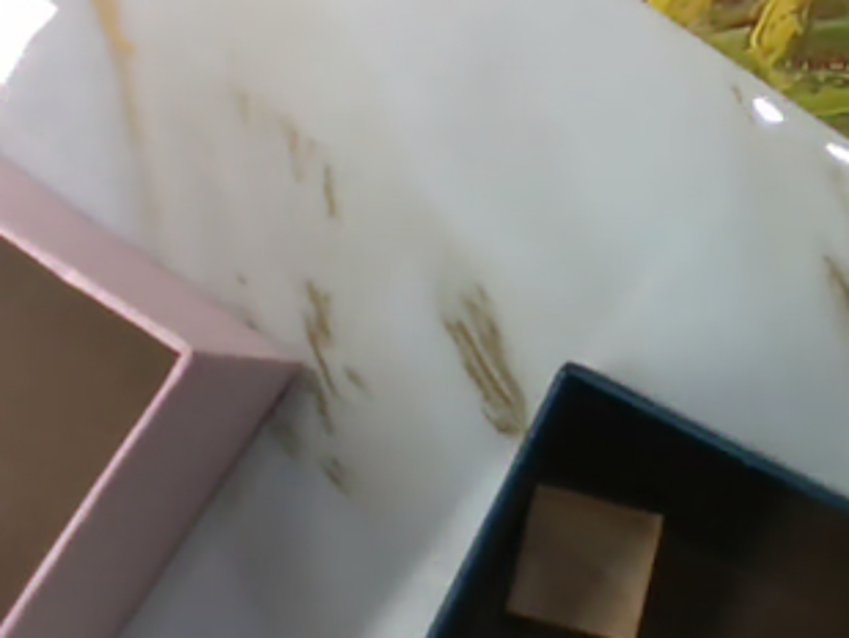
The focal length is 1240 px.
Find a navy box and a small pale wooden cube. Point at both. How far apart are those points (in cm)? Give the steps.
Navy box: at (811, 600), depth ≈ 30.6 cm
Small pale wooden cube: at (592, 540), depth ≈ 28.0 cm
Difference in the image plane ≈ 5.7 cm
Depth difference = 30.6 - 28.0 = 2.6 cm
Total distance = √(difference in the image plane² + depth difference²) = √(5.7² + 2.6²) = 6.3 cm
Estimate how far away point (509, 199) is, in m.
0.317
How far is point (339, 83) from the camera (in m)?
0.320
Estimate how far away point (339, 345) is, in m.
0.318
